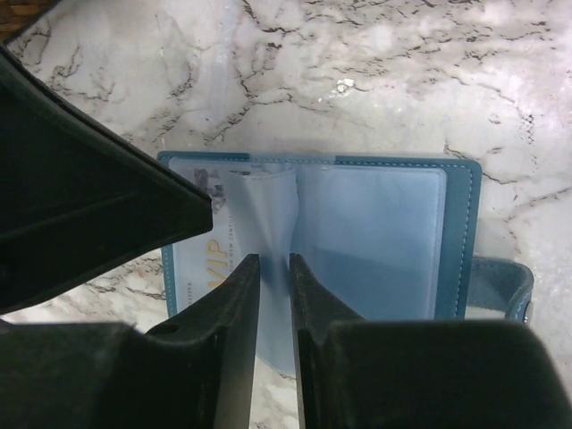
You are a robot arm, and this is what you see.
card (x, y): column 198, row 269
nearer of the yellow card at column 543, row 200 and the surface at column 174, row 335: can't see any yellow card
